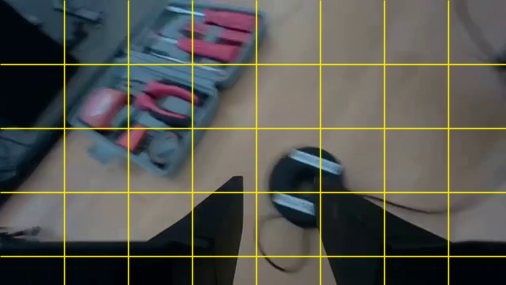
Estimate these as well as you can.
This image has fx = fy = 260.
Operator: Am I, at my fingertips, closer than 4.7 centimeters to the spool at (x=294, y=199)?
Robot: no
